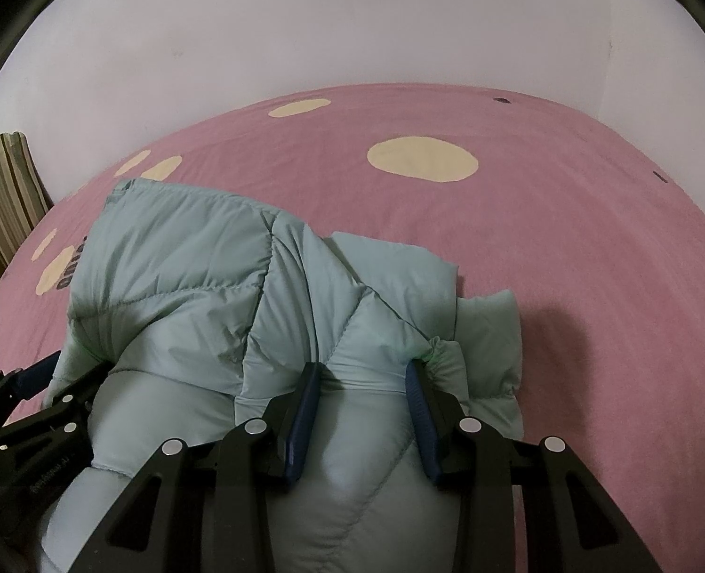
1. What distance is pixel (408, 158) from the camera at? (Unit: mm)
275 mm.
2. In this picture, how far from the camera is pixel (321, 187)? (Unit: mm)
253 mm.
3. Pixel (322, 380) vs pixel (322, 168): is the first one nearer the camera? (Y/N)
Y.
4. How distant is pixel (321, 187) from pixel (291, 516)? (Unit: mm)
246 mm.
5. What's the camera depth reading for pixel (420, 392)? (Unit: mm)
91 mm.
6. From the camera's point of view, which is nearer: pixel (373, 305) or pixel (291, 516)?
Pixel (291, 516).
